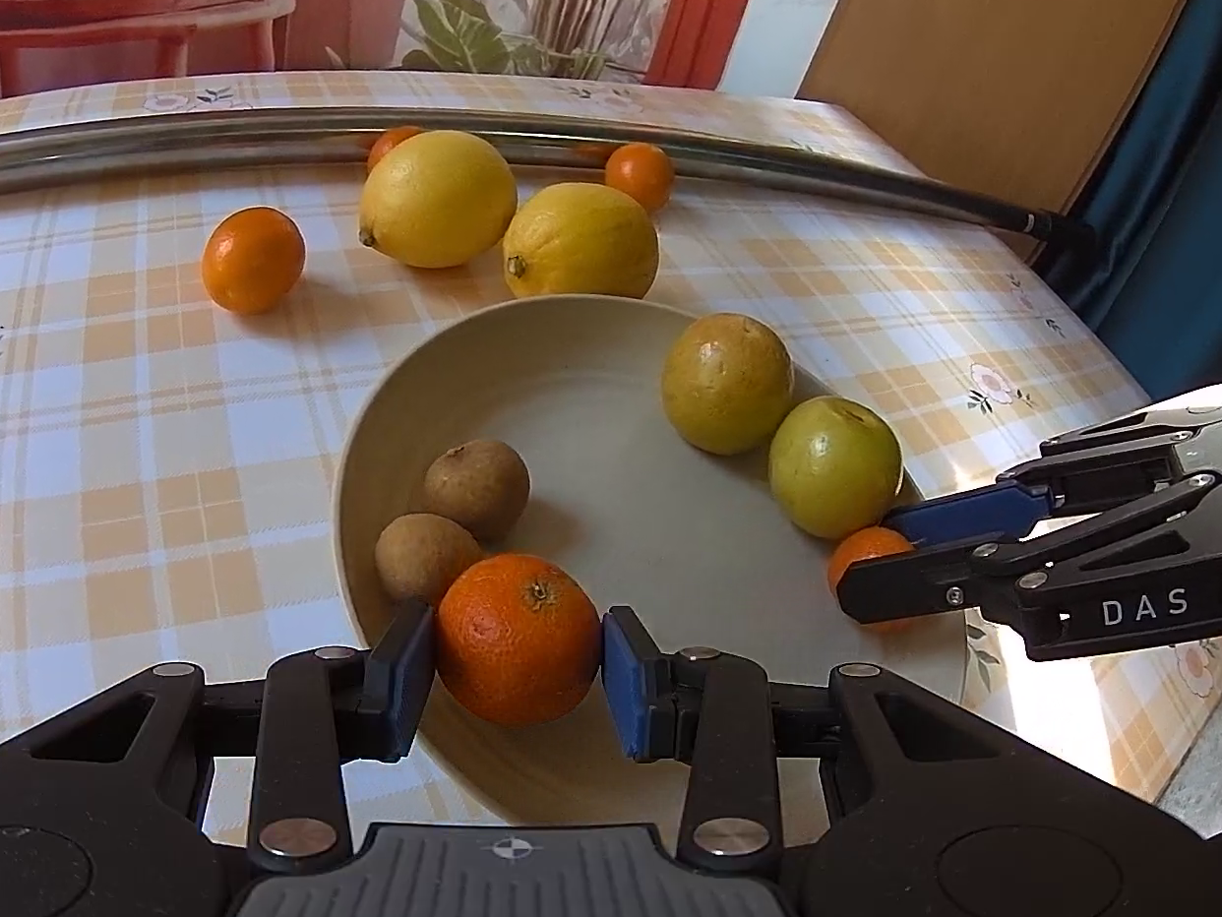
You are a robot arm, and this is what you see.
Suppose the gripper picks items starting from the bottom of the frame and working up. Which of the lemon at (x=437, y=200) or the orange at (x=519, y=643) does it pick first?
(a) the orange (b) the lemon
(a)
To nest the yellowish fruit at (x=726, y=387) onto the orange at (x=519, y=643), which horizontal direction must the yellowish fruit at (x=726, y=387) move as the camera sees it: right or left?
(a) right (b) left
(b)
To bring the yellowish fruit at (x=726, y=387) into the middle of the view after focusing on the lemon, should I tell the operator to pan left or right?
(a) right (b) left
(a)
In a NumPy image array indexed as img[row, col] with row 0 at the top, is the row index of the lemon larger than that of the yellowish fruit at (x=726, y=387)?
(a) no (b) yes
(a)
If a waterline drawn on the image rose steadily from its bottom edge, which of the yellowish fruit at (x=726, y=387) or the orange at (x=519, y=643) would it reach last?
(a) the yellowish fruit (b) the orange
(a)
